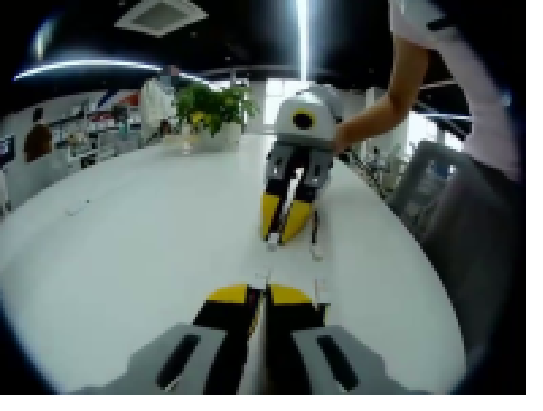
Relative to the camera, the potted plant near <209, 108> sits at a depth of 22.3 in.
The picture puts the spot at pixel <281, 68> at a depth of 146.8 in.
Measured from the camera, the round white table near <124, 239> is 6.4 in away.
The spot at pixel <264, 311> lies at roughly 4.1 in from the camera.
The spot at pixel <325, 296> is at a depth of 4.8 in.
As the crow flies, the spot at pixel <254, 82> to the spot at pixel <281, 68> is 37.9 in.
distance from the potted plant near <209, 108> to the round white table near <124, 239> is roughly 22.6 in
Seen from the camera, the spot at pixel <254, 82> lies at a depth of 170.3 in.
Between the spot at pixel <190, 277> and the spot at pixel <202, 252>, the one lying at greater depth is the spot at pixel <202, 252>.
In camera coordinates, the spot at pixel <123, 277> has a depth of 4.6 in.
